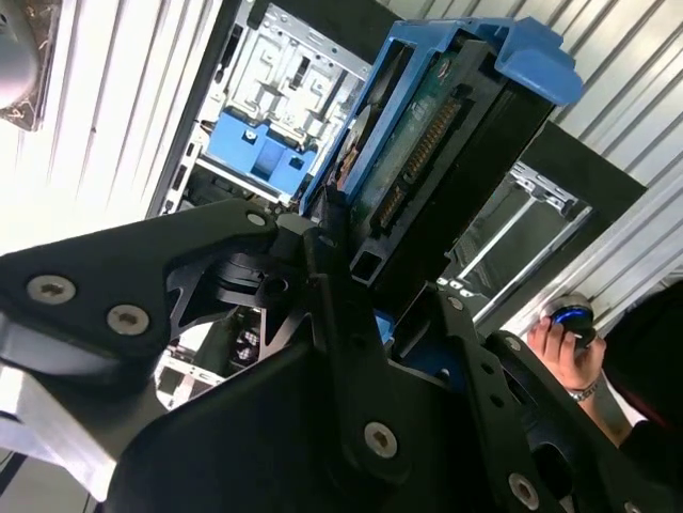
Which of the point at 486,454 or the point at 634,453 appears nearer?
the point at 486,454

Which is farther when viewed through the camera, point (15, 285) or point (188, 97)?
point (188, 97)

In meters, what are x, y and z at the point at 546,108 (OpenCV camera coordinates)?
(0.049, -0.034, 0.098)

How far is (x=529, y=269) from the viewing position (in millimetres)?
402

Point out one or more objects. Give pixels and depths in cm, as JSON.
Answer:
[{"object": "disk", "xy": [427, 150], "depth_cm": 11.0}]

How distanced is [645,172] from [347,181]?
20.76 inches

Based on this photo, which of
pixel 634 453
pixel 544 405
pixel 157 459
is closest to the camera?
pixel 157 459

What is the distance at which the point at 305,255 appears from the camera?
0.360 feet

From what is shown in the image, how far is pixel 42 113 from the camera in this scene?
509mm

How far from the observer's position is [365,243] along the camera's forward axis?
0.12 meters

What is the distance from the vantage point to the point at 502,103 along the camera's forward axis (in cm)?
9.9

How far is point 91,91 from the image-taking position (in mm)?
494

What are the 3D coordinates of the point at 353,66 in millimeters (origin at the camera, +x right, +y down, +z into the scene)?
(10, -137, 309)

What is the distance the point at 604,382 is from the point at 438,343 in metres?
1.28

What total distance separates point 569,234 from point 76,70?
0.55 metres

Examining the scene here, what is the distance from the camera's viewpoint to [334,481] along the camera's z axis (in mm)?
61

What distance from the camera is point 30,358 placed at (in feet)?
0.20

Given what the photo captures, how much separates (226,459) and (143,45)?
1.714 ft
